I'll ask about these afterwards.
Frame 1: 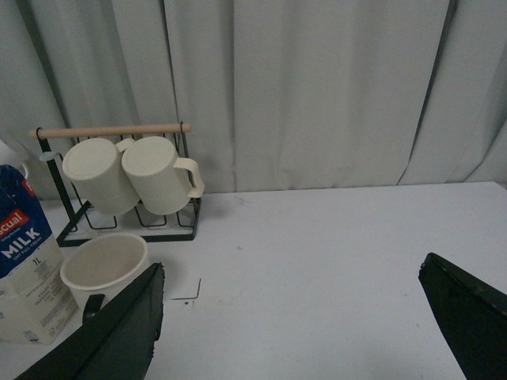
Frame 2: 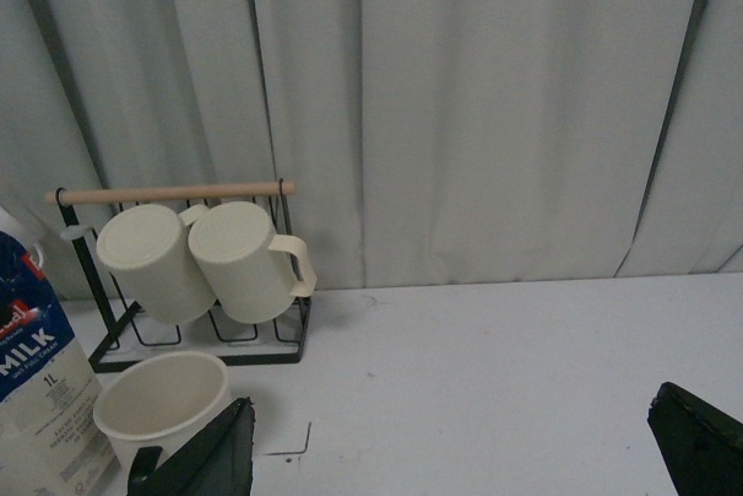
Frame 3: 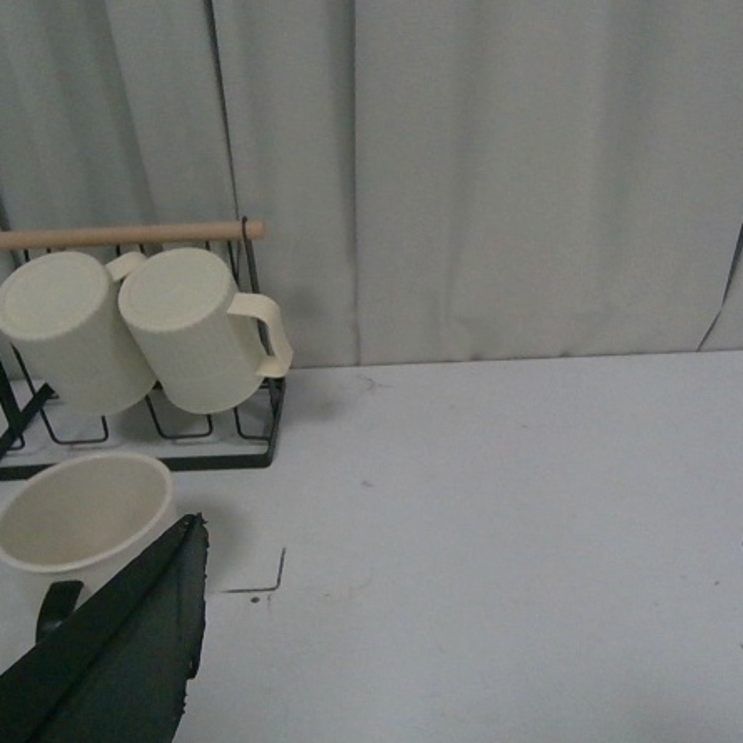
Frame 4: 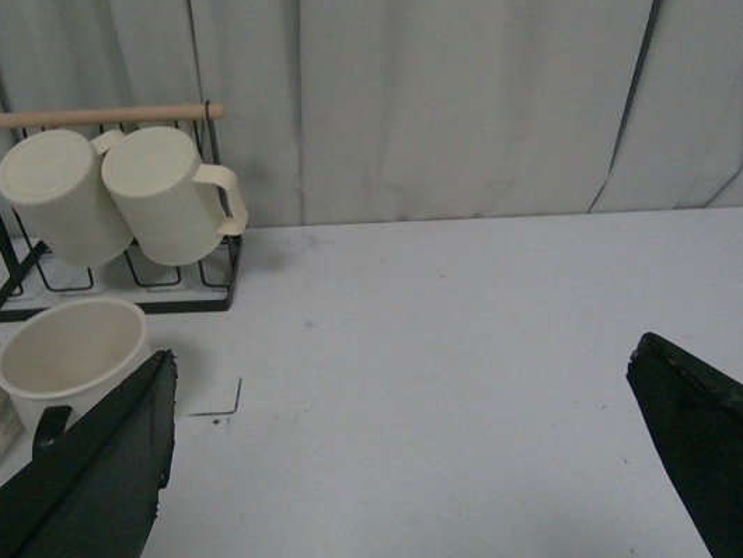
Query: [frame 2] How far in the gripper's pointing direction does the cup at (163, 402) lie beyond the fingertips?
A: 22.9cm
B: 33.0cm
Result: A
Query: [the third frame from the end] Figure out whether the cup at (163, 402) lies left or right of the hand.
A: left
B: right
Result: A
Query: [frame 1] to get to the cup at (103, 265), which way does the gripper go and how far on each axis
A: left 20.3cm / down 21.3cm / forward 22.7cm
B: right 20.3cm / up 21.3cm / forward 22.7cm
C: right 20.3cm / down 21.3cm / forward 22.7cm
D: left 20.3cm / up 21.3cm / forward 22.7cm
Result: A
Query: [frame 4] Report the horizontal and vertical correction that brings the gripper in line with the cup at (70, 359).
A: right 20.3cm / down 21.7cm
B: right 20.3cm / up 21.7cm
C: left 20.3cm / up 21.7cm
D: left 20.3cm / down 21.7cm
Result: D
